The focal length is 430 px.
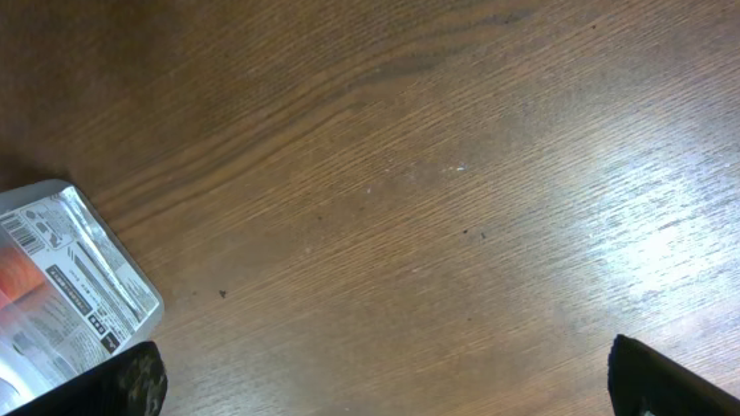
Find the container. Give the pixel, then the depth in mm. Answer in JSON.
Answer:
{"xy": [135, 284], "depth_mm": 272}

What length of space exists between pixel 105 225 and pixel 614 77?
318mm

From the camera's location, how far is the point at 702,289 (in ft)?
0.902

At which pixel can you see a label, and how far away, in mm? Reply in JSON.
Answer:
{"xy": [78, 290], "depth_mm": 229}

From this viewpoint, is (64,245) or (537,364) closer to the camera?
(64,245)

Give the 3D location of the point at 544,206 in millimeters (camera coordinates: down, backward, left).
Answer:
(-1, -262, -106)

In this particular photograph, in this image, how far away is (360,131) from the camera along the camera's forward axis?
25.2cm

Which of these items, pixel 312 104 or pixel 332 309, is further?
pixel 332 309

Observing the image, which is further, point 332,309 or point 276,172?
point 332,309

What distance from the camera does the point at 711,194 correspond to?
0.255 metres

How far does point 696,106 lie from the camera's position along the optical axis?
23.9 centimetres

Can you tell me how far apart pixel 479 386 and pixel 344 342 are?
103mm

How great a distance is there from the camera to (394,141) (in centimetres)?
25.3

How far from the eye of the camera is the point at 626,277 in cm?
27.5

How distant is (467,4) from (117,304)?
0.849ft

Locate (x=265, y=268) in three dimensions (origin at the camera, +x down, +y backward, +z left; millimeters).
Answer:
(40, -284, 69)

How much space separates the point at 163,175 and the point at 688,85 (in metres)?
0.309

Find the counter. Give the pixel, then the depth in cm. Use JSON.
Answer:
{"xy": [414, 171], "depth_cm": 25.8}

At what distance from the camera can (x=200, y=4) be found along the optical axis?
233 millimetres

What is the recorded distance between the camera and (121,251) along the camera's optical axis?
27.5 centimetres
